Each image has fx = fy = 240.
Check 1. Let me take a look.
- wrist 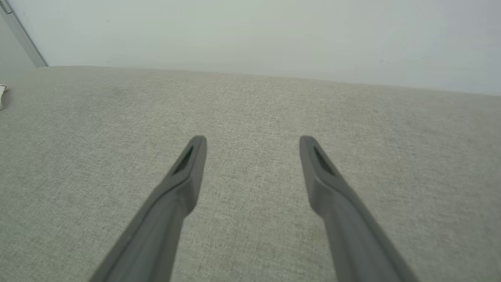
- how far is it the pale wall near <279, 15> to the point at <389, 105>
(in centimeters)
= 27.7
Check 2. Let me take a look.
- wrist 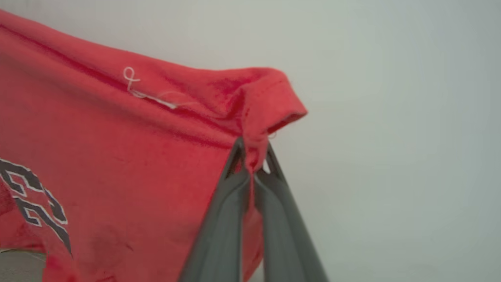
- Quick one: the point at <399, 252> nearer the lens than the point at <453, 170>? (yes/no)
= no
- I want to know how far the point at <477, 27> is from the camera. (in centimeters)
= 18.5
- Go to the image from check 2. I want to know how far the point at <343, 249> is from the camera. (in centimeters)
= 33.3
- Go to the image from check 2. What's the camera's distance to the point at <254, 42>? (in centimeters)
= 21.4
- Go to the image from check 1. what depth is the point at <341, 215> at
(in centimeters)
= 7.2
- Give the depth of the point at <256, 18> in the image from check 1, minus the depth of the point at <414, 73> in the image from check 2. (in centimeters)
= 24.0
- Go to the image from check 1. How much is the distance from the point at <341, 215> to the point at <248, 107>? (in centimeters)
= 21.5
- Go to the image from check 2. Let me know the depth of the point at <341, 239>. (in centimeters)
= 32.4
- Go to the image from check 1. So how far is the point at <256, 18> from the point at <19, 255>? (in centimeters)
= 46.4
